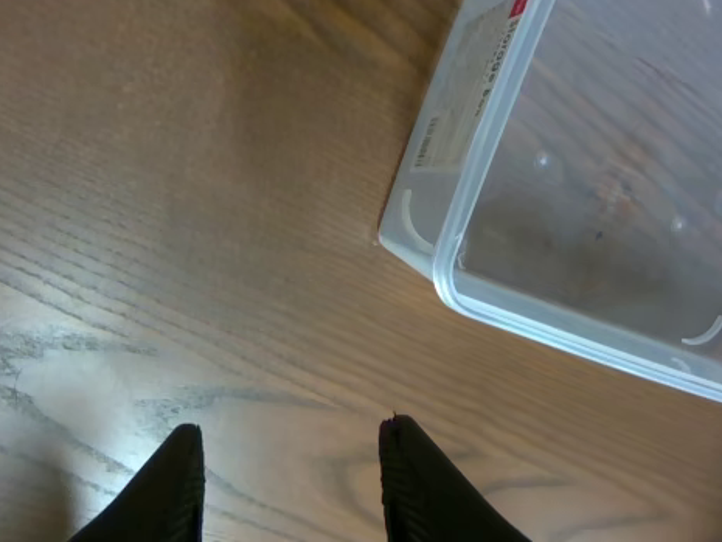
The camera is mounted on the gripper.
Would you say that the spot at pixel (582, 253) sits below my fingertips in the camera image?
No.

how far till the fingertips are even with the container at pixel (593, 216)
Something like 0.233 meters.

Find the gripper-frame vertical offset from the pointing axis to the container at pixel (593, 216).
It's 0.043 meters down.

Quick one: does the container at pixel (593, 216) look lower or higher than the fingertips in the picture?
The container at pixel (593, 216) is higher in the picture.

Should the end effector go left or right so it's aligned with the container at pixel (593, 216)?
Hmm, right.

